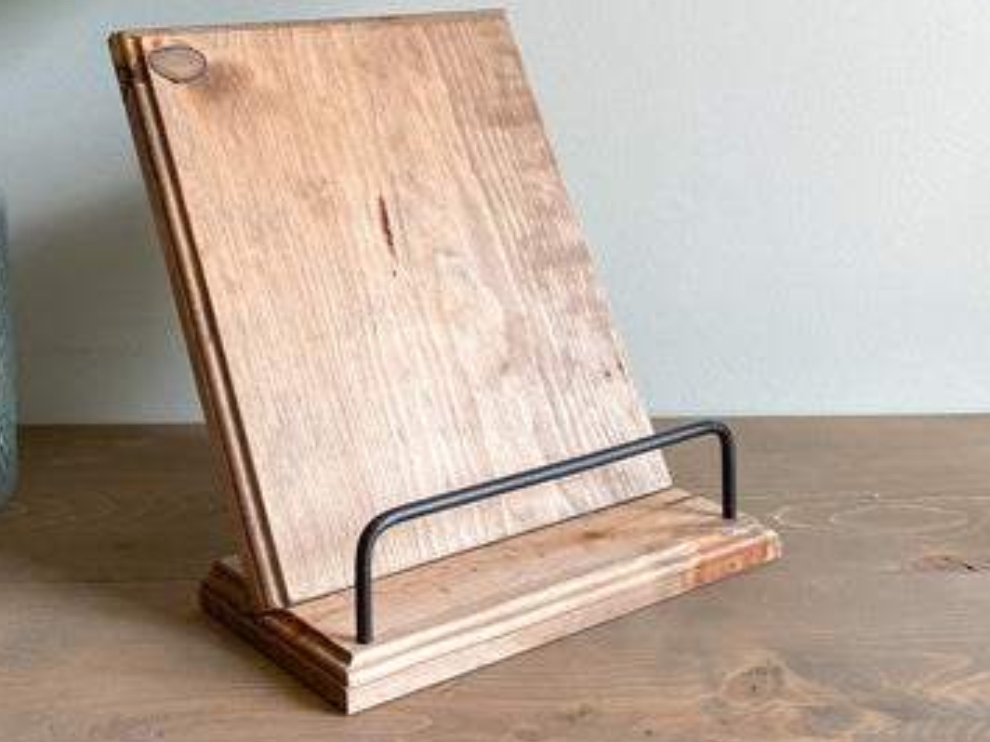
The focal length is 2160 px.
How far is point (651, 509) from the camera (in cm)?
94.2
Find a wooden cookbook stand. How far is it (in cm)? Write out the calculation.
Location: (402, 352)
Opposite edges: (257, 29), (531, 642)
Size in pixels = √((531 - 257)² + (642 - 29)²) = 671 px
Actual size ≈ 28.2 cm
Distance = focal length × actual size / size in pixels = 2160 × 28.2 / 671 = 90.8 cm
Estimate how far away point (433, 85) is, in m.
0.983
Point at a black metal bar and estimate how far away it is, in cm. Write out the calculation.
Location: (522, 486)
Opposite edges: (355, 559), (729, 430)
Size in pixels = √((729 - 355)² + (559 - 430)²) = 396 px
Actual size ≈ 14.9 cm
Distance = focal length × actual size / size in pixels = 2160 × 14.9 / 396 = 81.3 cm
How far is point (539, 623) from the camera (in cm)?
84.7
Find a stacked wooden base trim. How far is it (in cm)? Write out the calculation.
Location: (497, 595)
Opposite edges: (263, 651), (776, 534)
Size in pixels = √((776 - 263)² + (651 - 534)²) = 526 px
Actual size ≈ 21.0 cm
Distance = focal length × actual size / size in pixels = 2160 × 21.0 / 526 = 86.2 cm
